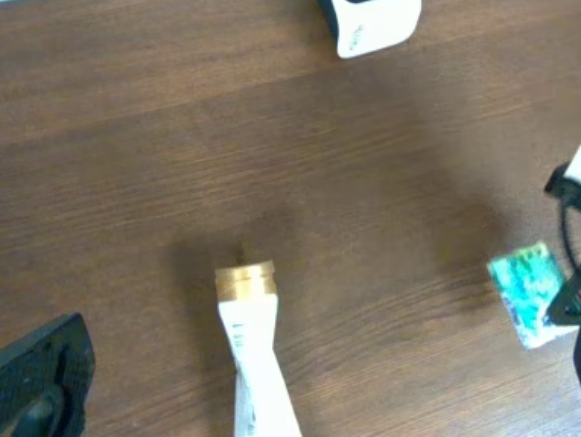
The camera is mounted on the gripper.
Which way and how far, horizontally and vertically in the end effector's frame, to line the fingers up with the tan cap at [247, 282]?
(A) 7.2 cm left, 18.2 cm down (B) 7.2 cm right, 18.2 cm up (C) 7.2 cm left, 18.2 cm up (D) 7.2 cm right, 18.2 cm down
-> A
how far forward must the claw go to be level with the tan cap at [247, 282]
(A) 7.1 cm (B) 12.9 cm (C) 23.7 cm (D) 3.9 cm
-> C
